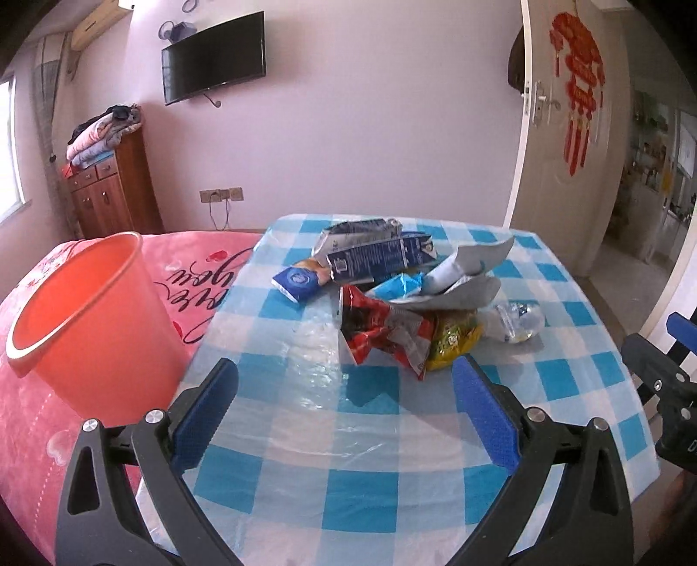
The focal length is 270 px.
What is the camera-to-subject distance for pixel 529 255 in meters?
0.440

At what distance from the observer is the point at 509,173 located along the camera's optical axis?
4.110 feet

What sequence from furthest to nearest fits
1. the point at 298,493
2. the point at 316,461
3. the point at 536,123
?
the point at 536,123 > the point at 316,461 > the point at 298,493

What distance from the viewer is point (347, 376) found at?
0.845ft

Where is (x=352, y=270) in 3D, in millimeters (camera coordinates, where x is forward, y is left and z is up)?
(308, -9, 16)

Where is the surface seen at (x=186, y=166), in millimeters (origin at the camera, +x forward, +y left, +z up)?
(1473, 1085, 809)

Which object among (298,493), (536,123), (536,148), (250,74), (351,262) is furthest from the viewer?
(250,74)

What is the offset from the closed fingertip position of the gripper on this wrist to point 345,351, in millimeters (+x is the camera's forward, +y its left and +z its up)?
(152, -1, -38)

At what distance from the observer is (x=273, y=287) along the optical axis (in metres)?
0.370

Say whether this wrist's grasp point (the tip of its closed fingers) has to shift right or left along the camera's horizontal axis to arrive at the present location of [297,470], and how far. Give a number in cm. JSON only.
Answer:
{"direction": "left", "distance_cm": 3.9}

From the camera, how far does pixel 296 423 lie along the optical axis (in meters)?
0.216

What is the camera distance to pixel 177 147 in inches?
54.66

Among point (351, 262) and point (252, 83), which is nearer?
point (351, 262)

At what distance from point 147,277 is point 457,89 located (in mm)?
1518

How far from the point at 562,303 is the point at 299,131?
57.05 inches

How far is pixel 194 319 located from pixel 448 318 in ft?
1.493

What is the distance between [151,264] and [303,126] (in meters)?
1.100

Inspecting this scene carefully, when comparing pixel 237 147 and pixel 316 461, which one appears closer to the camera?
pixel 316 461

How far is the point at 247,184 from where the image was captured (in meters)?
1.530

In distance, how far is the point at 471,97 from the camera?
3.414 feet

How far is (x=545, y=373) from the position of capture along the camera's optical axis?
0.775 feet

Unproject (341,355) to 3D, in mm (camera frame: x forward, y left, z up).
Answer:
(279, 4, -76)

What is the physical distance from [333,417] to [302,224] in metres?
0.397

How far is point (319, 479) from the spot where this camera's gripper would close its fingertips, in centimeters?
13.3

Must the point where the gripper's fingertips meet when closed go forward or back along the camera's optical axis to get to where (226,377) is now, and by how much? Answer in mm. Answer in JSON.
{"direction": "back", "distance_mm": 33}

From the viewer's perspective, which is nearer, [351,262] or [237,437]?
[237,437]

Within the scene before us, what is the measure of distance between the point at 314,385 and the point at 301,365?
28mm
